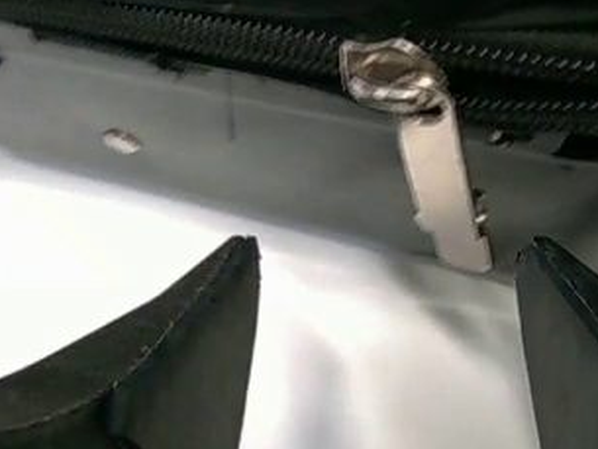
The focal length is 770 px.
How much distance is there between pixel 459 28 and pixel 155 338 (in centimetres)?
5.5

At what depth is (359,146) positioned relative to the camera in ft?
0.50

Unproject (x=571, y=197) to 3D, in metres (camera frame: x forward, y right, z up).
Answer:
(0.141, 0.051, 0.005)

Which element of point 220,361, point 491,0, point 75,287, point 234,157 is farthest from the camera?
point 75,287

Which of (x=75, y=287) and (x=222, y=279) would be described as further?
(x=75, y=287)

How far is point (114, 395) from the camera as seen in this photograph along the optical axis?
0.274 ft

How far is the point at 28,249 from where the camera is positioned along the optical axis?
0.26 meters

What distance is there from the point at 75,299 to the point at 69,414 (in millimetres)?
174

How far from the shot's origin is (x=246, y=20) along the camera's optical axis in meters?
0.12

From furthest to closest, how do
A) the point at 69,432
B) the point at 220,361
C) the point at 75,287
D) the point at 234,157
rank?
the point at 75,287, the point at 234,157, the point at 220,361, the point at 69,432

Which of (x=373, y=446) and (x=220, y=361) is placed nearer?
(x=220, y=361)

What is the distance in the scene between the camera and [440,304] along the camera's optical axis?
20.4 cm

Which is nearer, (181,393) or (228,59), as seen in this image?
(181,393)

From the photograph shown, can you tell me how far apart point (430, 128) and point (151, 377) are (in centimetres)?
4.9

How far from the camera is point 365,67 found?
10.7cm

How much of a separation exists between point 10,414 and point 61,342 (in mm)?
168

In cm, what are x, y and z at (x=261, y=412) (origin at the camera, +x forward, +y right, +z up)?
(20.8, -0.9, -4.8)

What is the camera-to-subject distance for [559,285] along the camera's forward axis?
0.380ft

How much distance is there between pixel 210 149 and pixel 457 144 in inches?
3.74

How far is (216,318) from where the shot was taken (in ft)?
0.39

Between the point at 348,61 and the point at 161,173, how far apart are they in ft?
0.42

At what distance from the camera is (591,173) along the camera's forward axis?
5.14 inches

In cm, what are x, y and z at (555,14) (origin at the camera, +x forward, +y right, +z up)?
(9.0, 3.2, 2.6)
